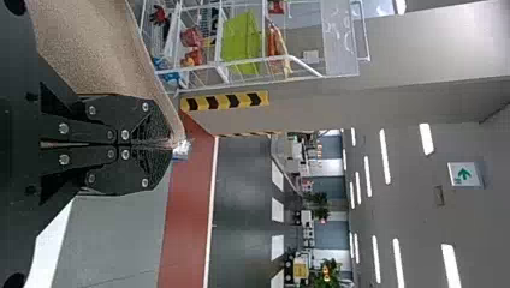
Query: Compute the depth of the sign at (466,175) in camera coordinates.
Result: Roughly 245 centimetres.
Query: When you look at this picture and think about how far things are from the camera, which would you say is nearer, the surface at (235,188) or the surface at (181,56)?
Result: The surface at (181,56).
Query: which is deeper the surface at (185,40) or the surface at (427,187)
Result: The surface at (427,187).
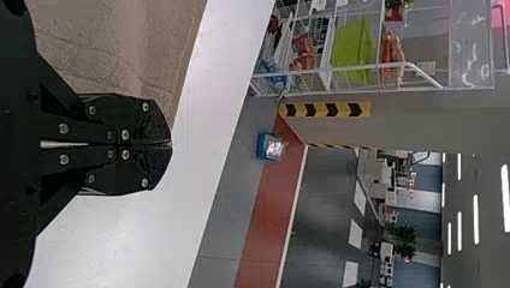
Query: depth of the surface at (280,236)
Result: Roughly 273 centimetres.
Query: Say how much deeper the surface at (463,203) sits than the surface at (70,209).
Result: Roughly 779 centimetres.
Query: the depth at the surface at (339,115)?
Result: Roughly 221 centimetres.
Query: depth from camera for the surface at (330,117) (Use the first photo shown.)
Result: Roughly 244 centimetres.
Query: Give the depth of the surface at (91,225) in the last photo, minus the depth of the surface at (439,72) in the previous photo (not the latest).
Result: -159 centimetres.
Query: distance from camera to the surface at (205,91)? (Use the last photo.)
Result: Roughly 44 centimetres.
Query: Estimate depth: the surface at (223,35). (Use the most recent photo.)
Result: Roughly 47 centimetres.
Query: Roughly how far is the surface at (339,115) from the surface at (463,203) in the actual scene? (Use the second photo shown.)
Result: Roughly 843 centimetres.
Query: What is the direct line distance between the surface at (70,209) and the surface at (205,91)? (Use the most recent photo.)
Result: Roughly 25 centimetres.
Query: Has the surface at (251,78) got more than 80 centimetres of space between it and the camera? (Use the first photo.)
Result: Yes.
